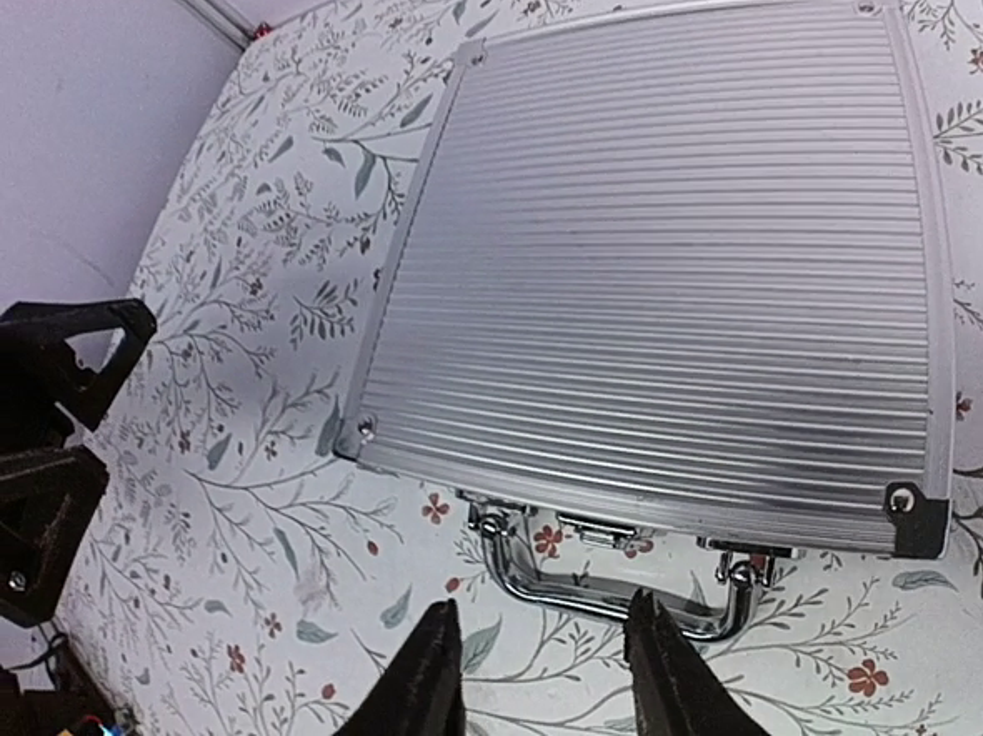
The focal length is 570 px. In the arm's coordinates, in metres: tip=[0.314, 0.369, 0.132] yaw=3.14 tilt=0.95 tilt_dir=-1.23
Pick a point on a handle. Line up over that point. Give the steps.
Handle: pixel (493, 523)
Going straight down, the gripper lands at: (682, 593)
Error right in the image ≈ -0.062 m
Error up in the image ≈ 0.030 m
Image right, in the arm's axes = (cos(yaw), sin(yaw)) = (cos(3.14), sin(3.14)) = (-1.000, 0.002)
Image up, in the arm's axes = (-sin(yaw), cos(yaw)) = (-0.002, -1.000)
Move = error right · image right + error up · image up = -0.062 · (-1.000, 0.002) + 0.030 · (-0.002, -1.000) = (0.062, -0.030) m
Target = tip + move = (0.314, 0.369) + (0.062, -0.030) = (0.376, 0.339) m
Length of the move = √(0.062² + (-0.030)²) = 0.069 m
Lined up already (within 0.02 m)? 0.069 ≥ 0.02, so no
